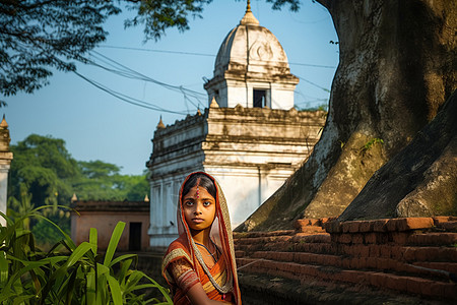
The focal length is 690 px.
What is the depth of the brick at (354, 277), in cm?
440.6
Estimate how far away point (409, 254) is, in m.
3.918
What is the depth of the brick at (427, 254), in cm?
378.6
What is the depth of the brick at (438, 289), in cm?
349.2
